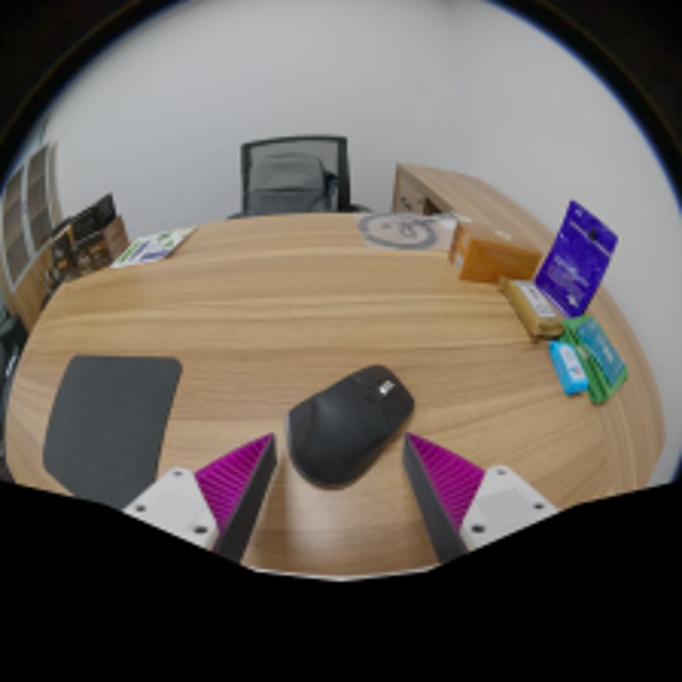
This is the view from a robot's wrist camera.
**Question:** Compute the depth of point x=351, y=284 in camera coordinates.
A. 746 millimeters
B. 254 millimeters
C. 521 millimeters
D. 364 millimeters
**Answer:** D.

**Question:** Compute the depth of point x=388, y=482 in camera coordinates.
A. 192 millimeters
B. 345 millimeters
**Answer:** A.

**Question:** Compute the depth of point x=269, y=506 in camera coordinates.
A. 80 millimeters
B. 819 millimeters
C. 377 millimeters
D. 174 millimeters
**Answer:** D.

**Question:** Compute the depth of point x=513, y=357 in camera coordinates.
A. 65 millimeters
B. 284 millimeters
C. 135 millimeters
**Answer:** B.

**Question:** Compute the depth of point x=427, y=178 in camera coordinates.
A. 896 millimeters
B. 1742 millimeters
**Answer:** A.

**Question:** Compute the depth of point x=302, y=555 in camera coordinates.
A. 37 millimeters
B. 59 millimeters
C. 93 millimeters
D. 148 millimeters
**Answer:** D.

